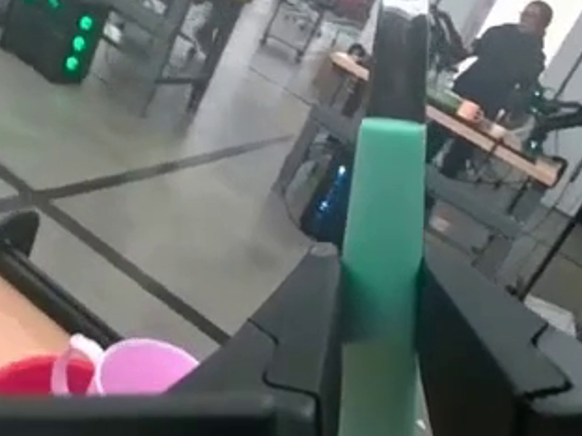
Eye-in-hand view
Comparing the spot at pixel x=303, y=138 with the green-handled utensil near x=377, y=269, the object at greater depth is the spot at pixel x=303, y=138.
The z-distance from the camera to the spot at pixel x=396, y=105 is 0.10 metres.
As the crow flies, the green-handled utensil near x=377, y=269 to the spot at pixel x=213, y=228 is 2.73 metres.
